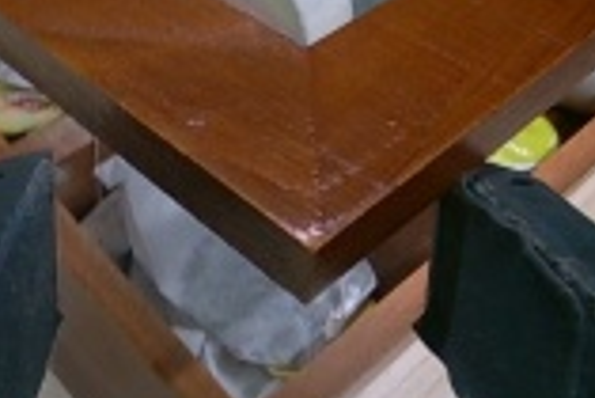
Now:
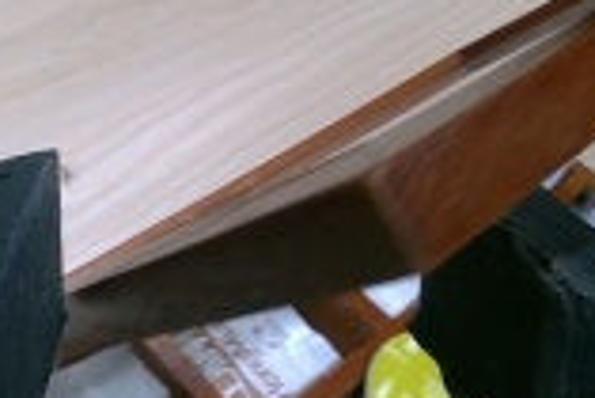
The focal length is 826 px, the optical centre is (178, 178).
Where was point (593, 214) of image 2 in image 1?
out of view
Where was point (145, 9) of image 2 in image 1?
out of view
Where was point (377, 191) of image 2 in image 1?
moved
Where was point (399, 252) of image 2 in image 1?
on the gripper
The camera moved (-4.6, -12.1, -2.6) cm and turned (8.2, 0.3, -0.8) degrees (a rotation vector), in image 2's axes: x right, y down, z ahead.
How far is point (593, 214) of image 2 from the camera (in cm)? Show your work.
Match in image 1: out of view, so can't triangulate
Depth by eye ≈ 32.0 cm
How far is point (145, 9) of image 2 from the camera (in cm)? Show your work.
Match in image 1: out of view, so can't triangulate
Depth by eye ≈ 44.6 cm
